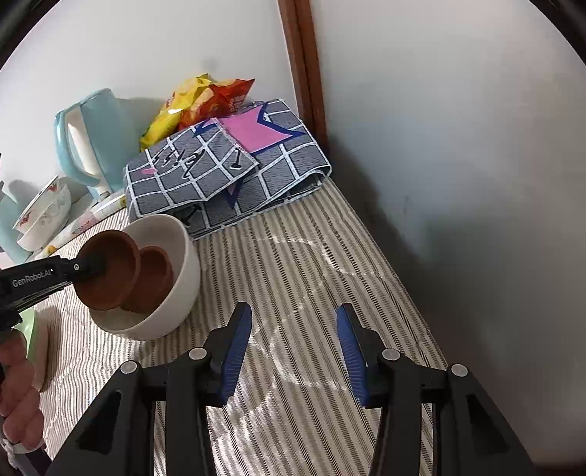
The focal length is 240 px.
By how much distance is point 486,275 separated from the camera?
0.20 meters

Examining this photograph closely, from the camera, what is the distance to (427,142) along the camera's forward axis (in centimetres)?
23.6

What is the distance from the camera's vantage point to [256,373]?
15.9 cm

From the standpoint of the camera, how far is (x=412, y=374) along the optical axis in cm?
6.1

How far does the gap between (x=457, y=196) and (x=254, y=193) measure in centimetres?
23.5

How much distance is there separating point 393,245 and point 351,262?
9.79 inches

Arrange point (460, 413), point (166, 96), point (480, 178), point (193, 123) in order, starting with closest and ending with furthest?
point (460, 413) < point (480, 178) < point (193, 123) < point (166, 96)

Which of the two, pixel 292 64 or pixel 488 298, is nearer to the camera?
pixel 488 298

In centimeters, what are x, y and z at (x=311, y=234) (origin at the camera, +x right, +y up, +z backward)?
(1.8, 0.4, -23.7)

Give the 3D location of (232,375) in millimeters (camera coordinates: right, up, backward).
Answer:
(-22, -50, -74)

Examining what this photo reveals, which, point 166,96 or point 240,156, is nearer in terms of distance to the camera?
point 240,156

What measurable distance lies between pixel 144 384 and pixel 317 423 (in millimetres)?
127

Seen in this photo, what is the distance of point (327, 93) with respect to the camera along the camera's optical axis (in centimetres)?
43.0

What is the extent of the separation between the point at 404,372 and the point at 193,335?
6.99 inches

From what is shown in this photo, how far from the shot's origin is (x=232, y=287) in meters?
0.21

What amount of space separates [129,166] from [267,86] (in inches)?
13.62

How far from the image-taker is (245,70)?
16.19 inches

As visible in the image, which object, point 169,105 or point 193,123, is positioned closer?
point 193,123

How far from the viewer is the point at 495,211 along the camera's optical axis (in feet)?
0.56

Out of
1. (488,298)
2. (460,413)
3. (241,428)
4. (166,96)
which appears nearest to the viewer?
(460,413)

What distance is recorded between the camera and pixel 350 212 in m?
0.25

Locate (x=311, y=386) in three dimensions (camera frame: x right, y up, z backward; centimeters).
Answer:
(1.3, -10.8, -14.8)

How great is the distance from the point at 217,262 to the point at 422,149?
274 mm
